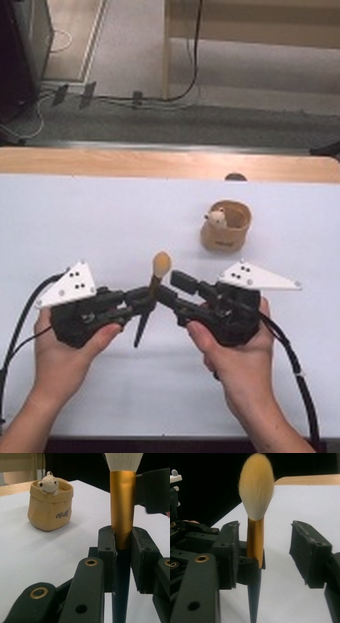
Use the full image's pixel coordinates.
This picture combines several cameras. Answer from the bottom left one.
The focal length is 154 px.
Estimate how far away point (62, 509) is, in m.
0.29
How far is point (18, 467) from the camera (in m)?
1.58
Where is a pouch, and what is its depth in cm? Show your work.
Location: (49, 506)
Edges: (47, 531), (53, 475)
Size in pixels = √((53 − 47)² + (531 − 475)²) = 56 px
True size ≈ 10.1 cm
Depth = focal length × true size / size in pixels = 154 × 10.1 / 56 = 27.8 cm
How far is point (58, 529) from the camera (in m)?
0.31
